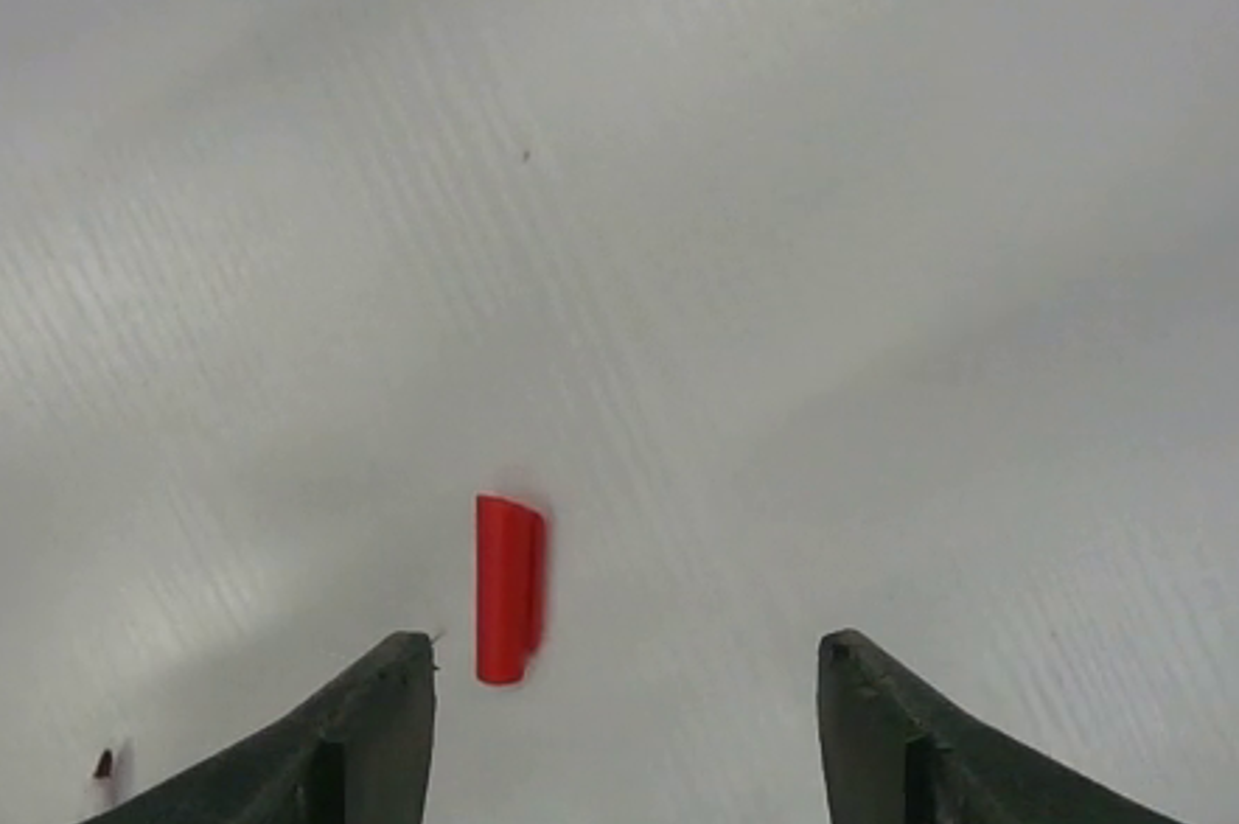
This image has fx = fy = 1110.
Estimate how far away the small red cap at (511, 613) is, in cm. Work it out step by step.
Actual size ≈ 4.1 cm
Edge pixels: (511, 500), (511, 682)
Apparent size = 682 - 500 = 182 px
Distance = focal length · actual size / apparent size = 1110 · 4.1 / 182 = 25.0 cm
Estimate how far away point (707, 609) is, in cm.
24.2
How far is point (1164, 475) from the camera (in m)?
0.225
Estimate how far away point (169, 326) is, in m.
0.248
